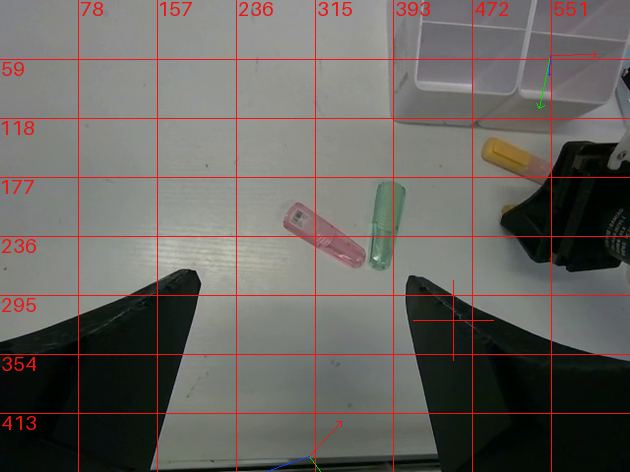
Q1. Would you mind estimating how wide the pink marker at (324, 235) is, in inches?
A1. Probably around 1.0 in.

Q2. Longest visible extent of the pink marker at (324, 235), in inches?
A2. Roughly 3.4 in at its longest.

